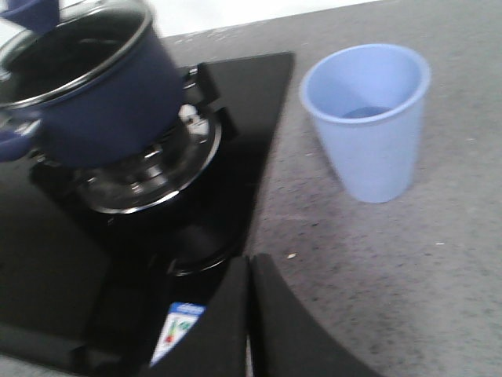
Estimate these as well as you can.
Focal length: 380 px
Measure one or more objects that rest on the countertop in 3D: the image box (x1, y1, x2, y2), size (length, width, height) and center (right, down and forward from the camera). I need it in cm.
- blue plastic cup: [300, 44, 431, 203]; [8.5, 8.0, 10.8]; [9.0, -4.2, 29.7] cm

